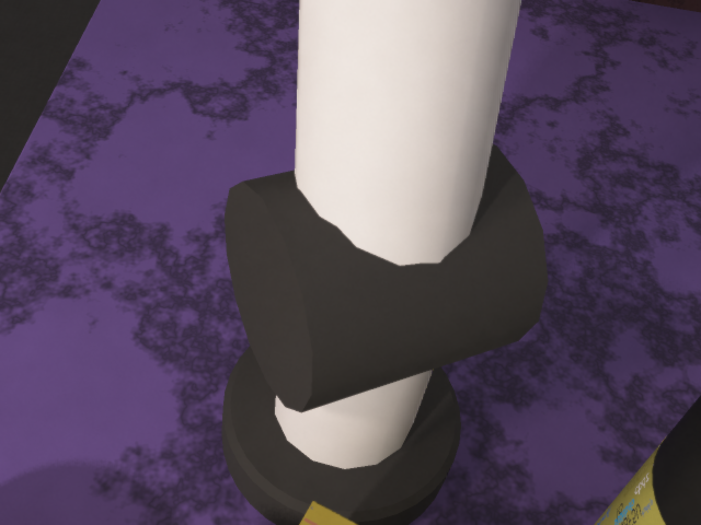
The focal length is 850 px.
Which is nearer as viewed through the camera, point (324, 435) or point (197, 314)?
point (324, 435)

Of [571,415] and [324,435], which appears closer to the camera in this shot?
[324,435]

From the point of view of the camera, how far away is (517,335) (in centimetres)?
38.5

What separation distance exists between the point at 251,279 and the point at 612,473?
0.266 meters

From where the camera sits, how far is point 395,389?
1.297 ft

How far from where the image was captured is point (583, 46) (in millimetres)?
808

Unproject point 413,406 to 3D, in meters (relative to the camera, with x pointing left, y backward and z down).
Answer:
(-0.031, -0.425, 0.072)

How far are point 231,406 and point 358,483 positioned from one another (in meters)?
0.080

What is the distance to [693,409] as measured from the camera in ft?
1.032

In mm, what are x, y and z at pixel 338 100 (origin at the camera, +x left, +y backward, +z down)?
(4, -295, -56)

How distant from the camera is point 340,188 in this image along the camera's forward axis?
12.49 inches

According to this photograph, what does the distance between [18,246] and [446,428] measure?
302 mm

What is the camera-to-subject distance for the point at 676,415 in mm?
541

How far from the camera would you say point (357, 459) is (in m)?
0.442

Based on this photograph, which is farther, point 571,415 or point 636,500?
point 571,415

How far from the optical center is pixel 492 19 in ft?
0.909

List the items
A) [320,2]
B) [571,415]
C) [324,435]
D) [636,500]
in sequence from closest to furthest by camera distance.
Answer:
[320,2] → [636,500] → [324,435] → [571,415]

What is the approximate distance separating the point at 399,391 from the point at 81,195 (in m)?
0.309

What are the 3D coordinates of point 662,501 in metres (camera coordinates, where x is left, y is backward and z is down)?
(-0.118, -0.324, 0.091)

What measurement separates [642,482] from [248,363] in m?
0.225

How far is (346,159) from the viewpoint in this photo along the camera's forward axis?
30.8 cm

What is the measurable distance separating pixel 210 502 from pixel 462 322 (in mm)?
194

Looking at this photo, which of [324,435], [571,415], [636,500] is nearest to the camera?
[636,500]
